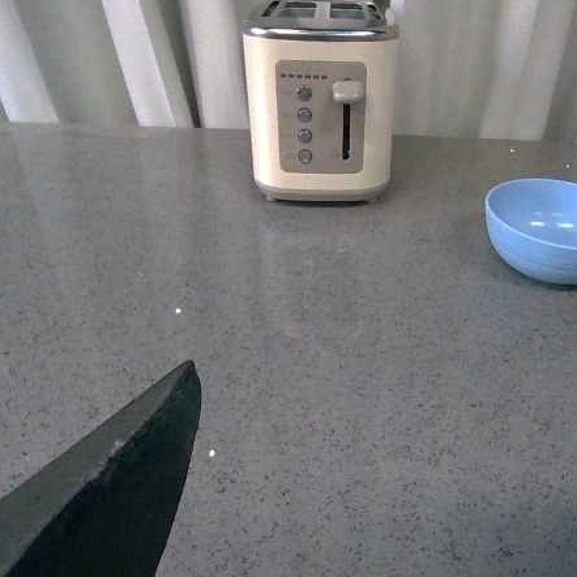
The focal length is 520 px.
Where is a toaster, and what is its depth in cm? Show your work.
Position in the image: (321, 58)
Endpoints: (248, 99), (393, 99)
Size in the image = 393 - 248 = 145 px
Actual size ~ 14.3 cm
Distance from the camera = focal length * actual size / size in the image = 520 * 14.3 / 145 = 51.3 cm
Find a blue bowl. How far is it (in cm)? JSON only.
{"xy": [563, 231], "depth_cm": 50.8}
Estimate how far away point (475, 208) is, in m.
0.59
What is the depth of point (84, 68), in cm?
76.0
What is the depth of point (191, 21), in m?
0.71
